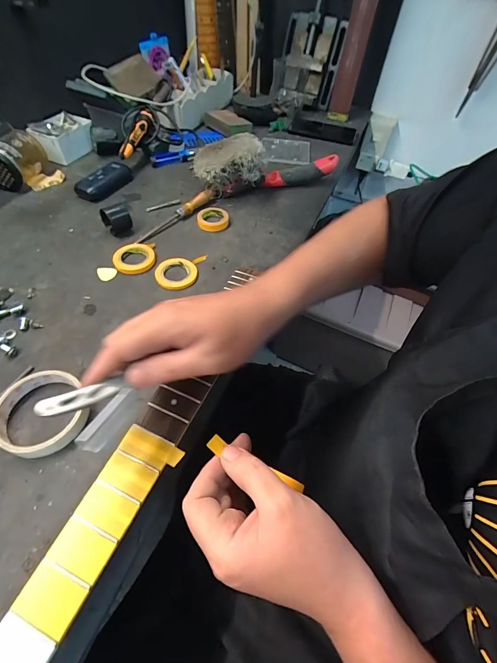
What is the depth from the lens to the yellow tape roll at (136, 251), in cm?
46.5
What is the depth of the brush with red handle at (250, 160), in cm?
57.9
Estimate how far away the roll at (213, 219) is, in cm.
52.5
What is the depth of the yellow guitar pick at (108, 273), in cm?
44.6
